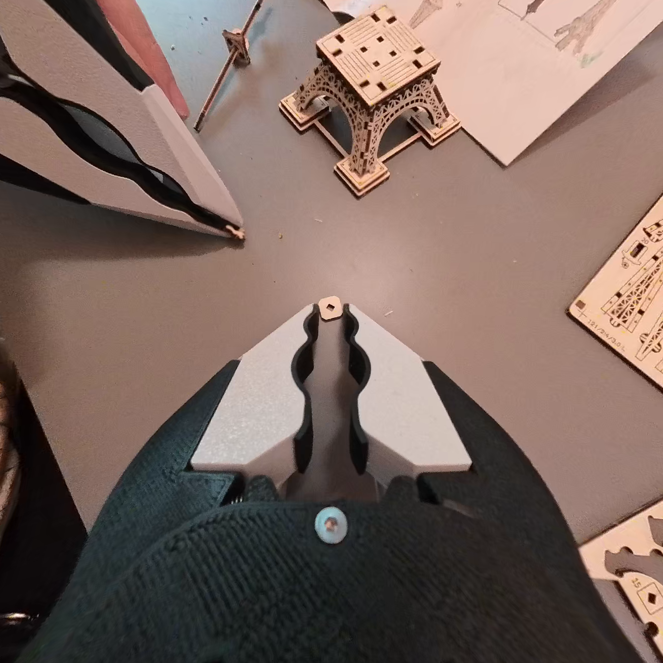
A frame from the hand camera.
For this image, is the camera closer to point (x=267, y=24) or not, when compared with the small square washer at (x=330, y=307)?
no
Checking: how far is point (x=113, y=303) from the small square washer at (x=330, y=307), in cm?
Roughly 12.2 cm.
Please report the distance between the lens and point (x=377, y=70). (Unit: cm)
Estimated at 14.2 cm.
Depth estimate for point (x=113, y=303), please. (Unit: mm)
Roughly 156 mm from the viewpoint.
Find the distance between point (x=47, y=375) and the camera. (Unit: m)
Approximately 0.147 m.
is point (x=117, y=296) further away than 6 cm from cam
yes
